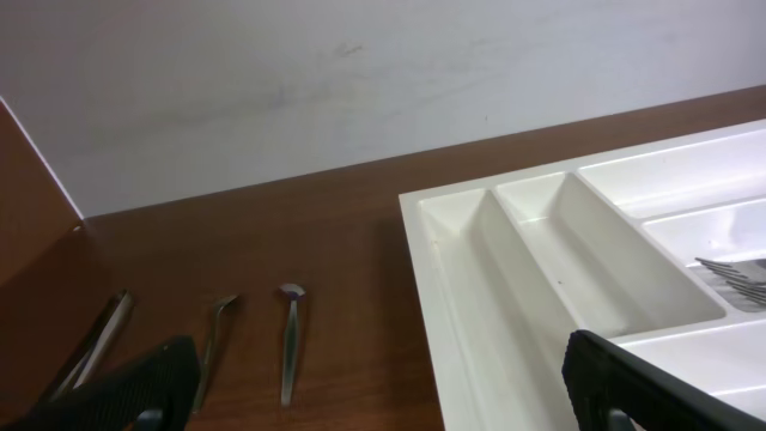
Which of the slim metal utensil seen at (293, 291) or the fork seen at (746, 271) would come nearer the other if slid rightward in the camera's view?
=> the slim metal utensil
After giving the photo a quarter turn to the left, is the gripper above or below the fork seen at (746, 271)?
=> below
